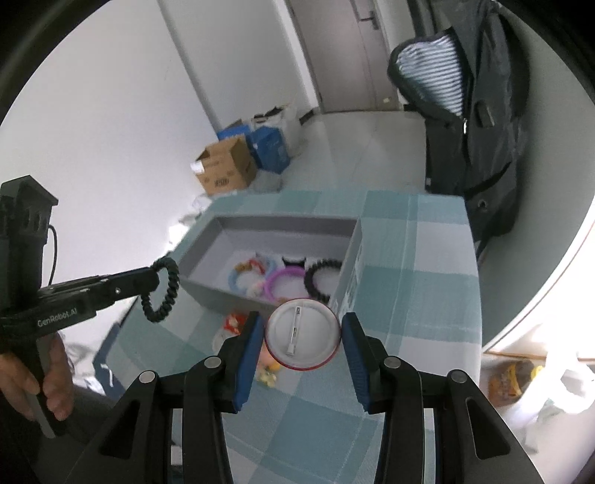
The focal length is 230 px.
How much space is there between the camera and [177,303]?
271 millimetres

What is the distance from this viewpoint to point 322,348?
0.373 ft

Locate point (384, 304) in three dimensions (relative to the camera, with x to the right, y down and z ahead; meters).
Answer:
(0.074, 0.043, 0.199)

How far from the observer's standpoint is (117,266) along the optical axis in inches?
31.35

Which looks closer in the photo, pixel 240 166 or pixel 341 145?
pixel 240 166

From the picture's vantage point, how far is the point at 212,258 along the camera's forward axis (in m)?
0.273

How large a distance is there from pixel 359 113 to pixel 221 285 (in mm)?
2268

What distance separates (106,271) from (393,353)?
1.115 m

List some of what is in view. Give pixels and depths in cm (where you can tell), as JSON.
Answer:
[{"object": "red charm", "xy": [234, 322], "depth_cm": 20.6}, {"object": "purple ring", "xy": [277, 285]}, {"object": "round badge", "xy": [303, 335], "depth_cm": 11.8}]

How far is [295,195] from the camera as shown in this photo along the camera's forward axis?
0.363 meters

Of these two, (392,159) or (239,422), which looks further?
(392,159)

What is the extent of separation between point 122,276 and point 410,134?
1.783 metres

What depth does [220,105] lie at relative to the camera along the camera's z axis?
3.705 ft

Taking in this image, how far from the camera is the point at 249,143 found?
43.50 inches

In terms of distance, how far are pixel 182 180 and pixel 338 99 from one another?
72.08 inches

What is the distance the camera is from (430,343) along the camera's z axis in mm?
160

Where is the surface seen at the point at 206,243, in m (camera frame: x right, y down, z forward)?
(-0.118, -0.018, 0.262)
